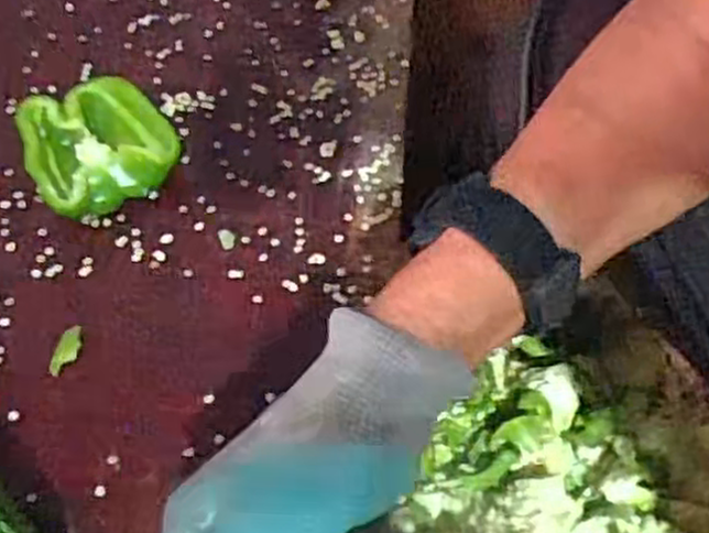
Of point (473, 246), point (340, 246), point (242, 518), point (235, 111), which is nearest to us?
point (242, 518)

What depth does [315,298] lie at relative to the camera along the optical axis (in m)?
0.425

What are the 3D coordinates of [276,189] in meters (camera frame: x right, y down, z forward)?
(-0.042, -0.041, 0.460)

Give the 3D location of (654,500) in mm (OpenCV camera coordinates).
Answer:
(165, 129, 482)

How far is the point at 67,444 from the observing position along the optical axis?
1.263 ft

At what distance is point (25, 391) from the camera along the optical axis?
0.403m

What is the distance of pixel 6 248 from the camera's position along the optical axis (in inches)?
17.50

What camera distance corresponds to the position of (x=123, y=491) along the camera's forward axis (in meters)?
0.372

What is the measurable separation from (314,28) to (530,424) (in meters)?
0.270

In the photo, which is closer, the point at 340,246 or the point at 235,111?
the point at 340,246

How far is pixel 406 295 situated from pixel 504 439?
0.796 feet

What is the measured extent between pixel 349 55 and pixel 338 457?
12.12 inches

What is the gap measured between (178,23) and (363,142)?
0.148m

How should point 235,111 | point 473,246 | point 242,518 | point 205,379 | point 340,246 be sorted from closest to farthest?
point 242,518 < point 473,246 < point 205,379 < point 340,246 < point 235,111

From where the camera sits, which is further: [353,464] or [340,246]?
[340,246]

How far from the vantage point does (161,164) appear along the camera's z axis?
458mm

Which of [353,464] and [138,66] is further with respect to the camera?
[138,66]

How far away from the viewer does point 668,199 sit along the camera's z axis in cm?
31.2

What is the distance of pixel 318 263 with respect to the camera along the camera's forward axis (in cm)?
43.6

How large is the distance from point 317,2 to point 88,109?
16.1 centimetres

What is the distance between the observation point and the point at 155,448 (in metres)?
0.384

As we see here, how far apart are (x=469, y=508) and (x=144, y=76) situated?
1.016 feet

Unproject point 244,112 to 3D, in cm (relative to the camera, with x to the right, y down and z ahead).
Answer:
(-6.2, -8.7, 48.9)
